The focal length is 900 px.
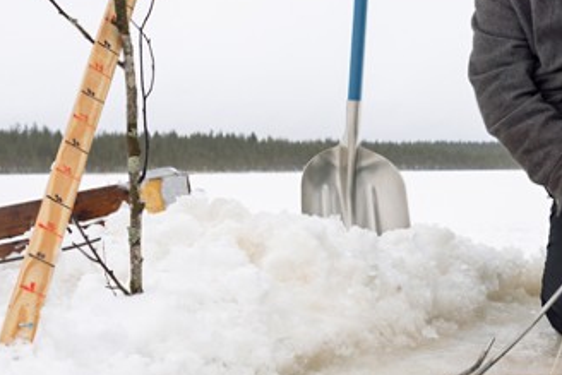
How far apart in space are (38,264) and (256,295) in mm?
596

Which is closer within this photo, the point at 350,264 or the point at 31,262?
the point at 31,262

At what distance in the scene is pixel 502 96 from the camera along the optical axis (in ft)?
8.88

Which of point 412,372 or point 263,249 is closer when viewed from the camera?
point 412,372

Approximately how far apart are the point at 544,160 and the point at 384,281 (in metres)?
0.67

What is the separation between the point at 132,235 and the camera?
2542mm

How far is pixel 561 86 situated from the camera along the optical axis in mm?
2642

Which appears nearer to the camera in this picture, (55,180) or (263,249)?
(55,180)

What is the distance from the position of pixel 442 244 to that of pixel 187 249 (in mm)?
1024

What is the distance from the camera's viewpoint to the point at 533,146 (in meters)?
2.60

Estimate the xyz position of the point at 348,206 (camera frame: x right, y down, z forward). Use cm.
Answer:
(31, 9, 408)

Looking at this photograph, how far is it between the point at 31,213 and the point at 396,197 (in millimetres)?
1545

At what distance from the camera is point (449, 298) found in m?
3.12

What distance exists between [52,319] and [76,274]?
0.59 m

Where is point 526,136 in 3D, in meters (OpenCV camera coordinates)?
(0.73, -0.15, 2.62)

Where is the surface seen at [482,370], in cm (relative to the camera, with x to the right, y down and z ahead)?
(54, 49, 239)

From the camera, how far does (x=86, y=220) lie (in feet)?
12.1

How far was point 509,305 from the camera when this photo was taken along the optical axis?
3.38 metres

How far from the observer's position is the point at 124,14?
95.9 inches

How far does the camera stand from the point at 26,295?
91.5 inches

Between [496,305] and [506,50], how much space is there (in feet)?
3.60
